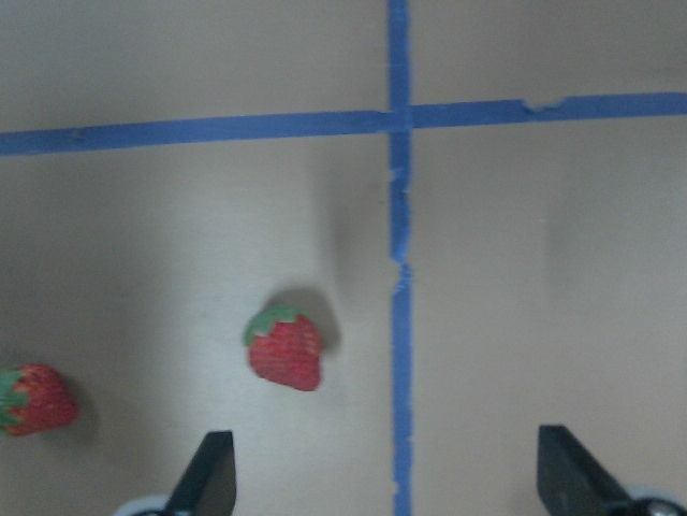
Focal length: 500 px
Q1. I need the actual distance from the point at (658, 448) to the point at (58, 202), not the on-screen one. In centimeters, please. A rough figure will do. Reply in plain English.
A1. The distance from the point at (658, 448) to the point at (58, 202) is 30 centimeters.

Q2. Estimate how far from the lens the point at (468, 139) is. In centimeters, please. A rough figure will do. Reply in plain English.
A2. The camera sees the point at (468, 139) at a depth of 21 centimeters.

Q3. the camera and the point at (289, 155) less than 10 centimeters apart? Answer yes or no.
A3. No

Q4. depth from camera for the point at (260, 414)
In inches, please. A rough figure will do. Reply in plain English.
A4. The point at (260, 414) has a depth from the camera of 9 inches.

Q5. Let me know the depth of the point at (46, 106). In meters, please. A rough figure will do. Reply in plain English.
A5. Measured from the camera, the point at (46, 106) is 0.21 meters away.

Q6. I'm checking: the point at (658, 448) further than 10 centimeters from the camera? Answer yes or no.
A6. Yes

